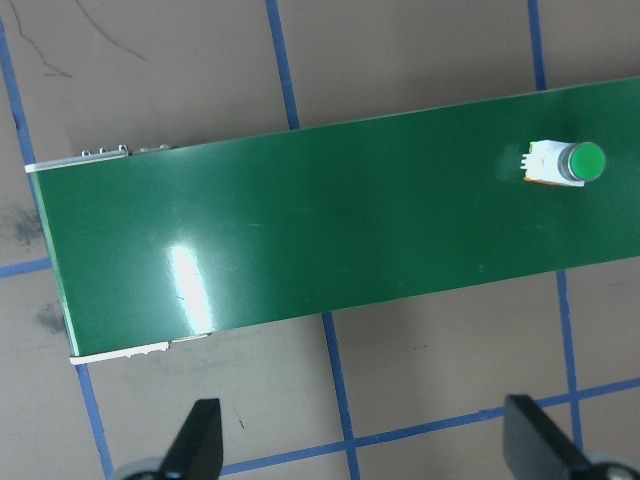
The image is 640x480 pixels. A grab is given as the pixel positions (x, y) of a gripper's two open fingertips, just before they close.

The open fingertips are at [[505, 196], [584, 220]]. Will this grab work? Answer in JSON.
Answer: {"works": false, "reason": "misses"}

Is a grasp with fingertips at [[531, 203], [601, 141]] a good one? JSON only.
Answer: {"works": true}

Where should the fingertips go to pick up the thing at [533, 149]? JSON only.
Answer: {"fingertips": [[550, 204], [570, 124]]}

